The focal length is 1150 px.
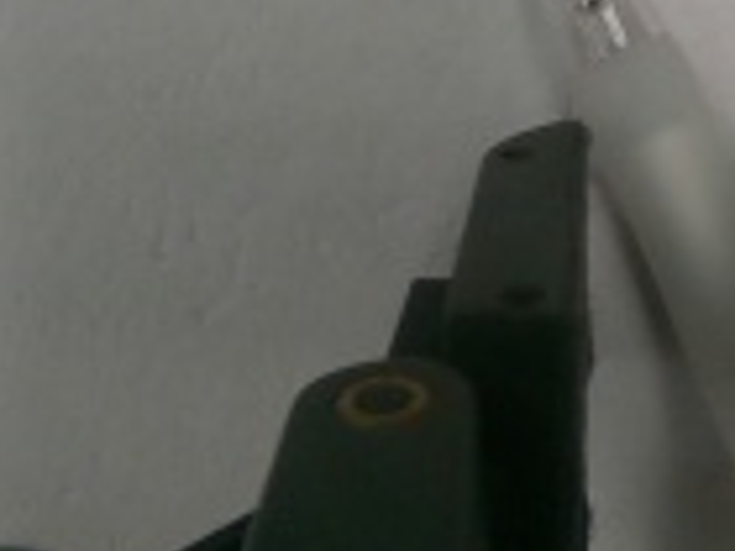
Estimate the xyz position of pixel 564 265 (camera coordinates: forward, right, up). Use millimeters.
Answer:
(74, 13, 1)

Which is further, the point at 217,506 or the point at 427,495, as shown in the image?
the point at 217,506

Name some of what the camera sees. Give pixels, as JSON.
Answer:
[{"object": "clear frosted pen", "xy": [601, 13]}]

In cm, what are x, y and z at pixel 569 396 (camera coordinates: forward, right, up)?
(7.1, 1.3, -0.8)

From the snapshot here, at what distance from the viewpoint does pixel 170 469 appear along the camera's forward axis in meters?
0.117

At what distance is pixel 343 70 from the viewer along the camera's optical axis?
0.112 m

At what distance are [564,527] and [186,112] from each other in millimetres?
59

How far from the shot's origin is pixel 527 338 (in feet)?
0.229

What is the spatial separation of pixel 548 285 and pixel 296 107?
48 millimetres

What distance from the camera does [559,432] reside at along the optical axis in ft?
0.235

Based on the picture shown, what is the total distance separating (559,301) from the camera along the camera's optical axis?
2.76 inches

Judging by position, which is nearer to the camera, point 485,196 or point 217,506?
point 485,196

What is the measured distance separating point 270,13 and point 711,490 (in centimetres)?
6.3

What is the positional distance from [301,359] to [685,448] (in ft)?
0.125

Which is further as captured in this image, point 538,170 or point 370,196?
point 370,196

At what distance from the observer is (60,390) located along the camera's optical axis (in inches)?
4.66

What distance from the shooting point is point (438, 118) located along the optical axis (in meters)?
0.111

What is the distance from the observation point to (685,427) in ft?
0.359
